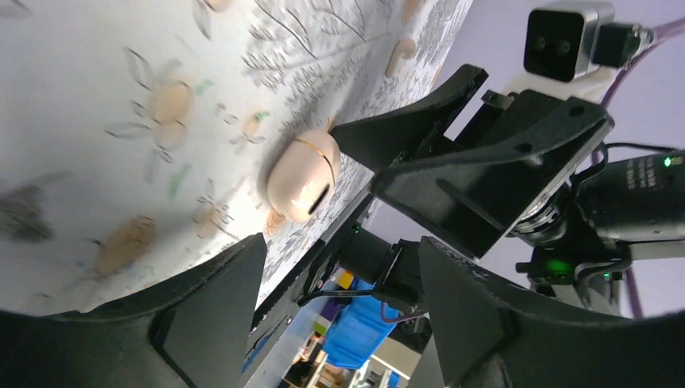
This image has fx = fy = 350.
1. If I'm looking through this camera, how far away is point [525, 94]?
21.8 cm
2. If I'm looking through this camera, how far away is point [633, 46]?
19.3 cm
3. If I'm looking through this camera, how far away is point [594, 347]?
4.7 cm
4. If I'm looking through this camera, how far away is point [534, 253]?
28.9 cm
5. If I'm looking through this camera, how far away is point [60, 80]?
6.2 cm
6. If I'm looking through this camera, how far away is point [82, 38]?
6.2 cm
